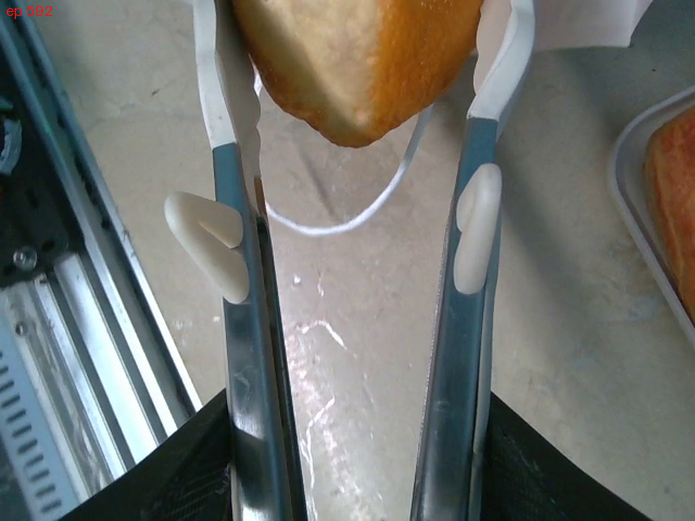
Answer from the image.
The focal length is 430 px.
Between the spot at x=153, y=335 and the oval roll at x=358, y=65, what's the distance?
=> About 22.9cm
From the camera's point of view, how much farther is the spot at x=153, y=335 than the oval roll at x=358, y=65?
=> About 16.0cm
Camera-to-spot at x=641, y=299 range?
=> About 21.9cm
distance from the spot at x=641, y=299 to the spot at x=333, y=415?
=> About 17.8cm
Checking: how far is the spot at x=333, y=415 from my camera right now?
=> About 24.9cm
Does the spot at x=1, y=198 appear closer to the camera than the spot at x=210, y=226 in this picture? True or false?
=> False
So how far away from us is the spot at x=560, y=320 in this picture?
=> About 22.6cm
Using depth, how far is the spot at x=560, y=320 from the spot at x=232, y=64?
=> About 20.4cm
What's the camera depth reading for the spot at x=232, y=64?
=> About 10.8cm
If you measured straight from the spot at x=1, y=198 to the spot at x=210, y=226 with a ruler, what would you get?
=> About 29.4cm
